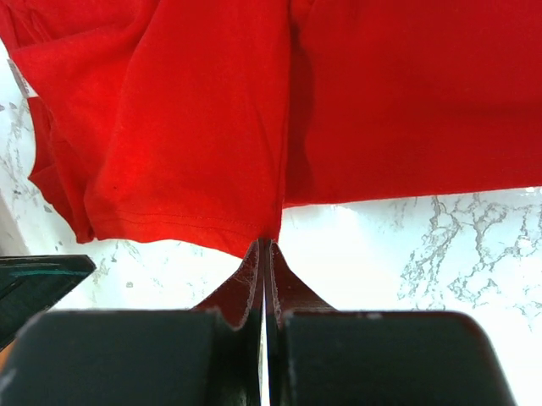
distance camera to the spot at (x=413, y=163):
5.8 inches
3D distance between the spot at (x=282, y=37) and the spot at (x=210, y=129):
2.3 inches
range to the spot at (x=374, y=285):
7.1 inches
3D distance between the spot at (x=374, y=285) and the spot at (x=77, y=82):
8.2 inches
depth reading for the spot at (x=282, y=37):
5.5 inches
